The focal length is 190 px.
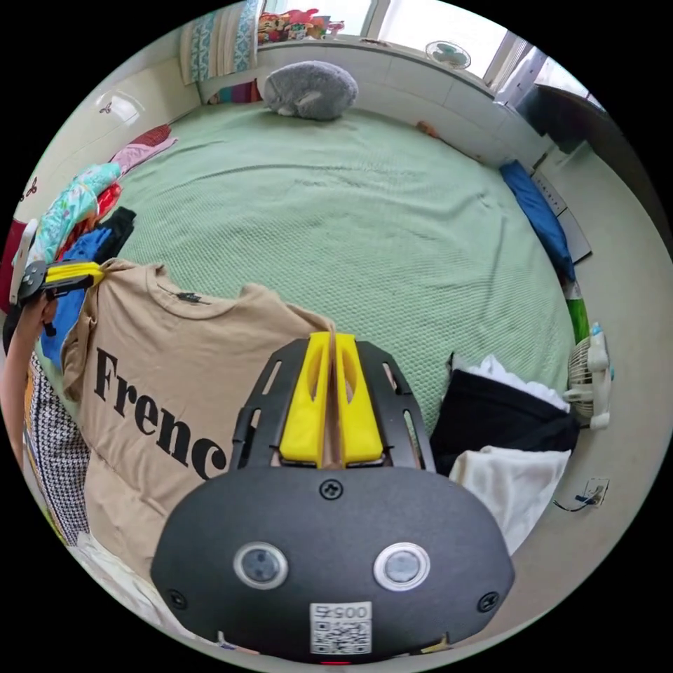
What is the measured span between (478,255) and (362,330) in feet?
1.103

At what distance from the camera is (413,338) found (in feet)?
0.850

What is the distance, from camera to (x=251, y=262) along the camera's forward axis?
0.874 feet

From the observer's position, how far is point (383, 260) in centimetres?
29.2

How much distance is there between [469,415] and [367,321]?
6.55 inches

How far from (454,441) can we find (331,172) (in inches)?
21.54

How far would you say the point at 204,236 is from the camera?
26.8 cm

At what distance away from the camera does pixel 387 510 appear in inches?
1.55

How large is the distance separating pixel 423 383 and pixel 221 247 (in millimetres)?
374

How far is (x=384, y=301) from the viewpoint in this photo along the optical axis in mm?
270

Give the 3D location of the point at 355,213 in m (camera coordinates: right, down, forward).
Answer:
(0.034, -0.234, 0.316)

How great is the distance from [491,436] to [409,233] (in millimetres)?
345

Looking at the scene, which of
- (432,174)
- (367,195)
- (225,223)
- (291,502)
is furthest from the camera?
(432,174)

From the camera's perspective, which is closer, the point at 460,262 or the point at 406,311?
the point at 406,311

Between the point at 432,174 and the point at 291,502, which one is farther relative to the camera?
the point at 432,174

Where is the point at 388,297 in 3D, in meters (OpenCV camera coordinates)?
(0.075, -0.062, 0.273)

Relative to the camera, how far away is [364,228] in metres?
0.308

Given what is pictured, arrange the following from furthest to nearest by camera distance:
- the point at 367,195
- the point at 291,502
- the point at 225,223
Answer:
the point at 367,195, the point at 225,223, the point at 291,502

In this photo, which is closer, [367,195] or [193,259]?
[193,259]

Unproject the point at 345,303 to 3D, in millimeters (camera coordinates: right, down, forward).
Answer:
(12, -50, 262)

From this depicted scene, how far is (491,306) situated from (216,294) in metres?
0.484

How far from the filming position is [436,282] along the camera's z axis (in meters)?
0.293

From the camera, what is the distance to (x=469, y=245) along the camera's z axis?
342 mm
